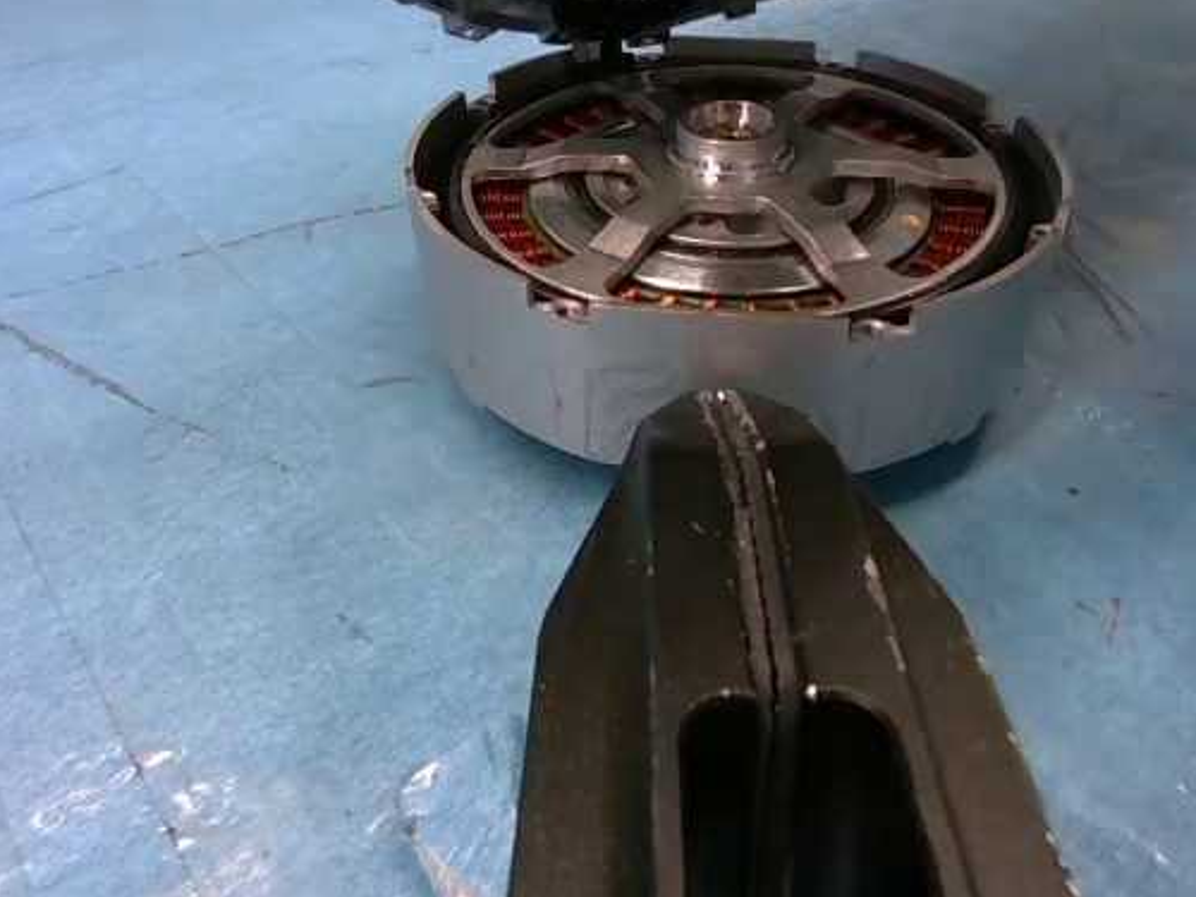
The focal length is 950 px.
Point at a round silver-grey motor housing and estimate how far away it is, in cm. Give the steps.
Position in the image: (649, 228)
Edges: (416, 240), (1050, 264)
Apparent size = √((1050 - 416)² + (264 - 240)²) = 634 px
Physical size ≈ 7.9 cm
Distance = focal length · physical size / apparent size = 950 · 7.9 / 634 = 11.8 cm
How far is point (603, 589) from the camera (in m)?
0.071
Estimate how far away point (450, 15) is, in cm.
14.0
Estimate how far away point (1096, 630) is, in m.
0.110
